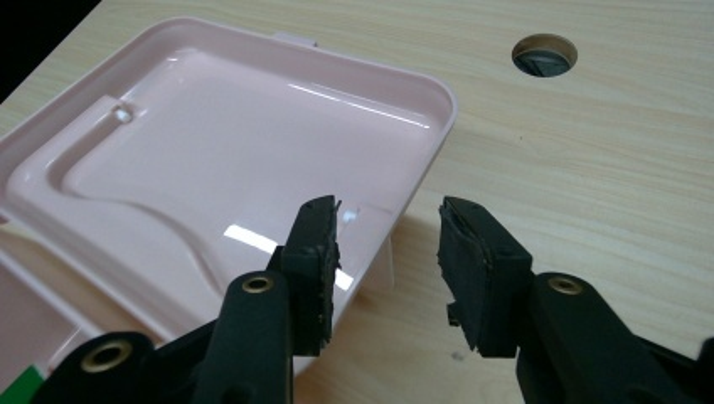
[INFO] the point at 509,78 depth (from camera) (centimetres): 29.6
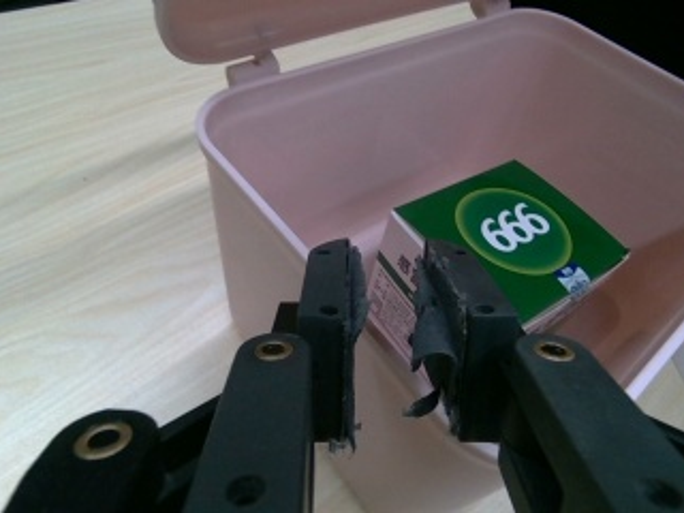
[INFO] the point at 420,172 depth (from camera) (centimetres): 28.3
